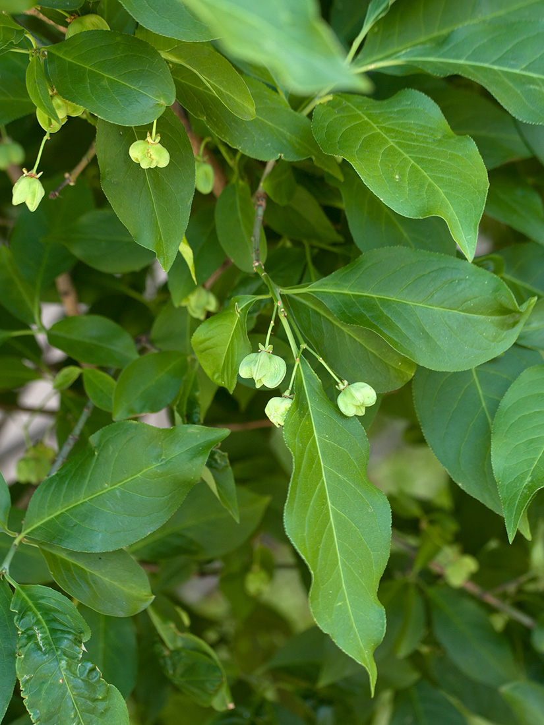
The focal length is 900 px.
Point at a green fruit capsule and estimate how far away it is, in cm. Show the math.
Position in the image: (86, 24)
Edges: (66, 29), (105, 21)
Apparent size = √((105 − 66)² + (29 − 21)²) = 40 px
Actual size ≈ 1.2 cm
Distance from the camera = focal length × actual size ÷ apparent size = 900 × 1.2 ÷ 40 = 27.0 cm
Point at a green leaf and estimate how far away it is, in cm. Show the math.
Position in the image: (336, 521)
Edges: (304, 361), (371, 686)
Apparent size = √((371 − 304)² + (686 − 361)²) = 332 px
Actual size ≈ 10.2 cm
Distance from the camera = focal length × actual size ÷ apparent size = 900 × 10.2 ÷ 332 = 27.7 cm
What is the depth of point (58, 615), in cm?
28.4
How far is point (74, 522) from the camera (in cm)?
29.6
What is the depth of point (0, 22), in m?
0.252
